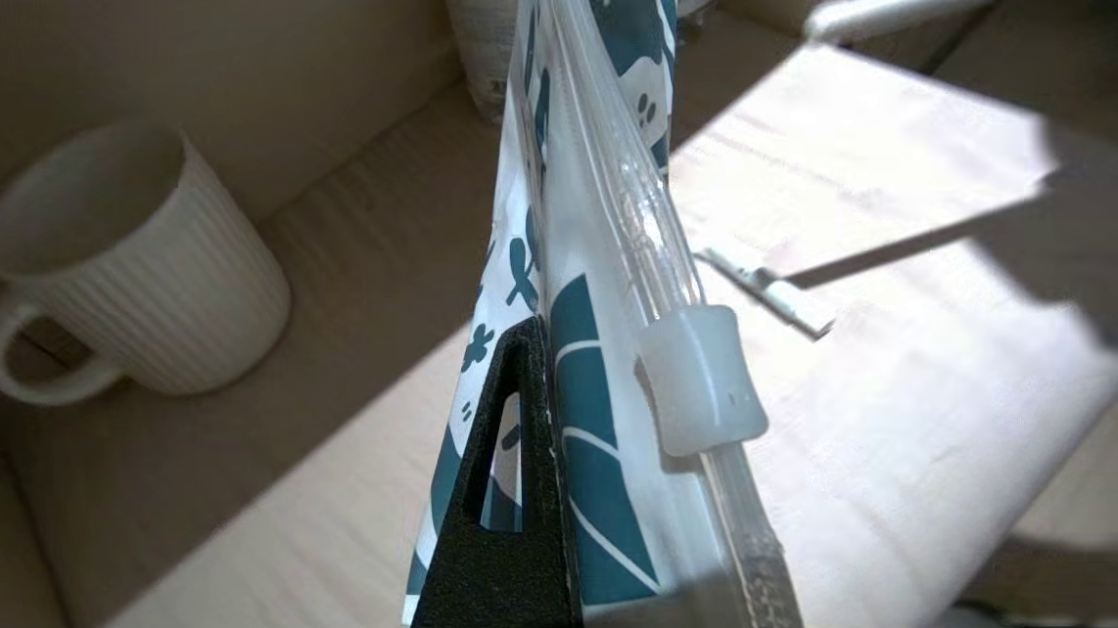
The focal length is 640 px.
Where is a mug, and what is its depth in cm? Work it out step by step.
Position in the image: (198, 301)
Endpoints: (116, 125), (138, 383)
Apparent size = √((138 - 116)² + (383 - 125)²) = 259 px
Physical size ≈ 11.5 cm
Distance = focal length × physical size / apparent size = 640 × 11.5 / 259 = 28.4 cm
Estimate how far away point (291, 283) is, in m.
0.331
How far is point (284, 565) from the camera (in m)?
0.244
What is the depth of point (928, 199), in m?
0.282
